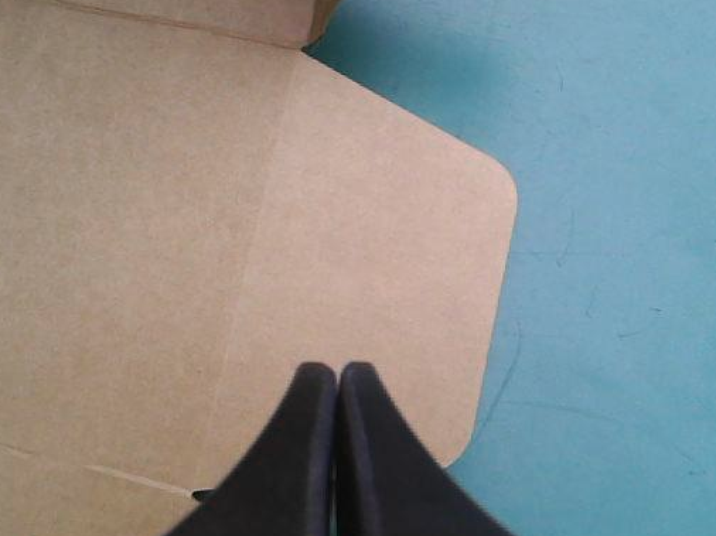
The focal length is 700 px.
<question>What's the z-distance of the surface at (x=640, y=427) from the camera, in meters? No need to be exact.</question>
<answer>That's 0.29 meters.</answer>
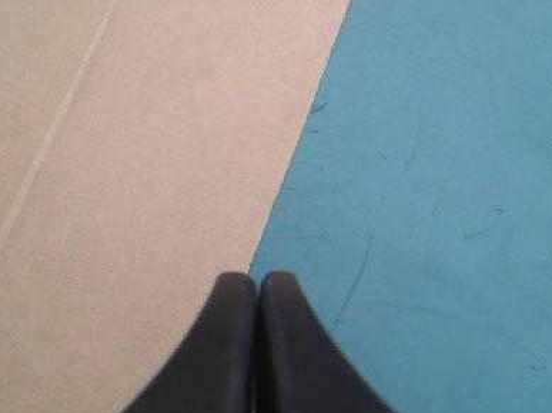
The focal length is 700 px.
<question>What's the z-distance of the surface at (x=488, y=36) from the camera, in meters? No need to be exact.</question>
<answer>That's 0.32 meters.</answer>
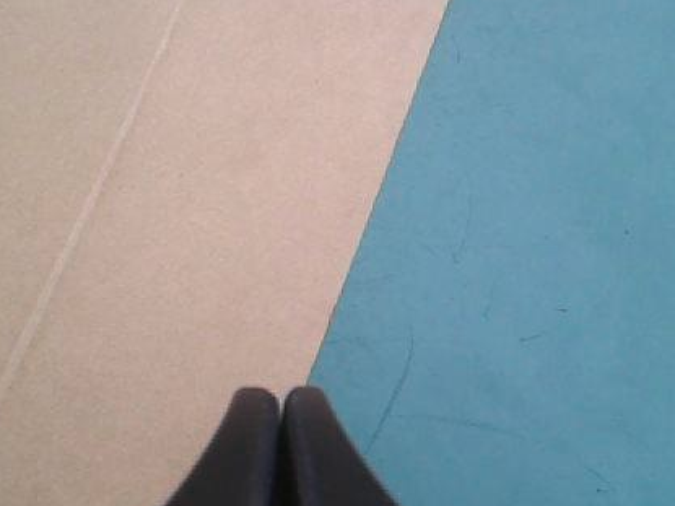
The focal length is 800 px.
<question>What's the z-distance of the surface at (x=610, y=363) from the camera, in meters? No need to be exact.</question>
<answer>That's 0.31 meters.</answer>
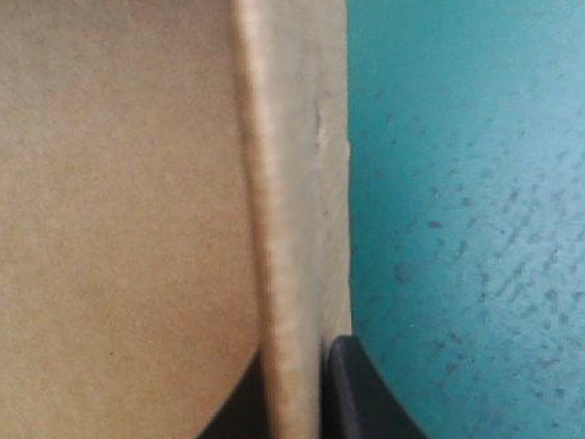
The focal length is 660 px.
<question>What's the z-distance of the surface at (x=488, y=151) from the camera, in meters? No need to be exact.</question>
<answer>That's 0.27 meters.</answer>
